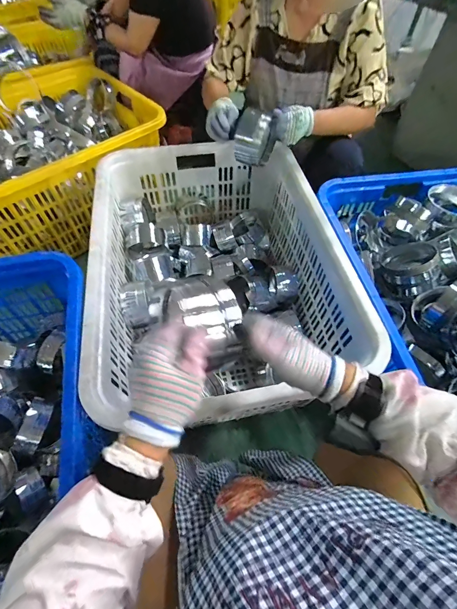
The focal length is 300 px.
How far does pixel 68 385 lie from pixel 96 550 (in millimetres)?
330

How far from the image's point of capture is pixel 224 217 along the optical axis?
1168 millimetres

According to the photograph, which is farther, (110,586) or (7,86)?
(7,86)

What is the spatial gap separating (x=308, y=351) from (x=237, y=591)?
248mm

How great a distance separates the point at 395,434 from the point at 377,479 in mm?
367

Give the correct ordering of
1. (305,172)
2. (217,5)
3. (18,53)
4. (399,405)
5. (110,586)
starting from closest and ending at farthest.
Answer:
(110,586) → (399,405) → (305,172) → (18,53) → (217,5)

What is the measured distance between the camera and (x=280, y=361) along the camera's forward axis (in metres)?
0.381

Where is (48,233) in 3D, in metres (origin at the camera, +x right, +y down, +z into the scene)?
(-0.618, -0.245, 1.041)

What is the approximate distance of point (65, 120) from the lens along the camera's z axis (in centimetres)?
115.9

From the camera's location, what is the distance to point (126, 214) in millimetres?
930

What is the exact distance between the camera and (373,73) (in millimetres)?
814

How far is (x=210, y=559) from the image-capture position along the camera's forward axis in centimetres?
26.9

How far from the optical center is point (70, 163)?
0.958 m

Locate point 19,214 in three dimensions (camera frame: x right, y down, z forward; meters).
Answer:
(-0.653, -0.280, 0.947)

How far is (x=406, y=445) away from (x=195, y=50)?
1497mm

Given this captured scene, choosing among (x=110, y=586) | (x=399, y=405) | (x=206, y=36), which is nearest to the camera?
(x=110, y=586)

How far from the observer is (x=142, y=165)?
3.131 feet

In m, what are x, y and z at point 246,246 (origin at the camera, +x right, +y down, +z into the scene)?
(0.065, -0.208, 1.094)

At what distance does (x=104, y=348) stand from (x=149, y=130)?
2.650 ft

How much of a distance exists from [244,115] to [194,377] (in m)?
0.731

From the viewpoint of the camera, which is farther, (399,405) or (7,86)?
(7,86)

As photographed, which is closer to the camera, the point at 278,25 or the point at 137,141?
the point at 278,25

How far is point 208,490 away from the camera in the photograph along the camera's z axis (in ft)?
1.644
